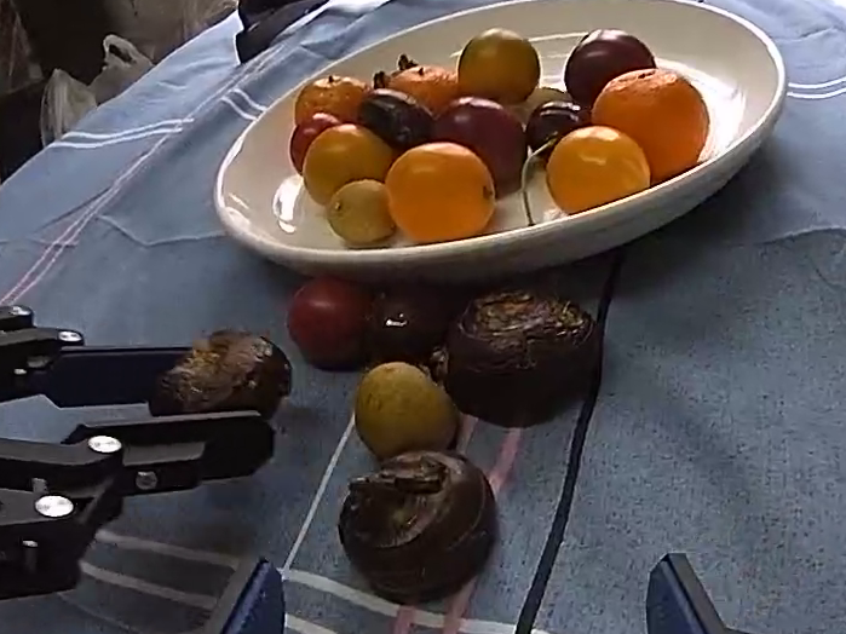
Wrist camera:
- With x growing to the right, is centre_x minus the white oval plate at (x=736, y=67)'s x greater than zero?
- no
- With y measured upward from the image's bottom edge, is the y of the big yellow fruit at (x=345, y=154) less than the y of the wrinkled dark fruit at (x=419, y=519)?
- no
